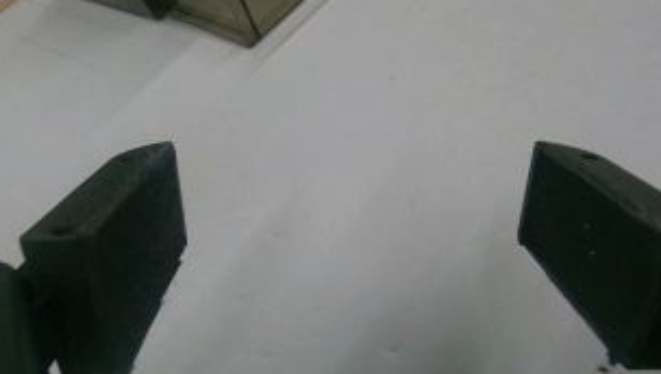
I need to know: is point (14, 51) over 20cm from the camera? Write 1 for yes and 0 for no.
Answer: 1
Who is nearer to the camera, point (512, 83) or point (72, 105)? Reply in plain English.
Answer: Closer: point (512, 83)
Give me the direct distance from point (161, 72) to point (512, 83). Report lengths in cm. Reply in plain English.
Answer: Around 19.9cm.
What's the range from the camera to point (88, 118) (cm)? Reply in plain English.
Answer: 26.8cm.
Tell me the distance from the viewpoint to point (312, 244). Report lengths in cm. Reply in plain English.
Answer: About 18.4cm.
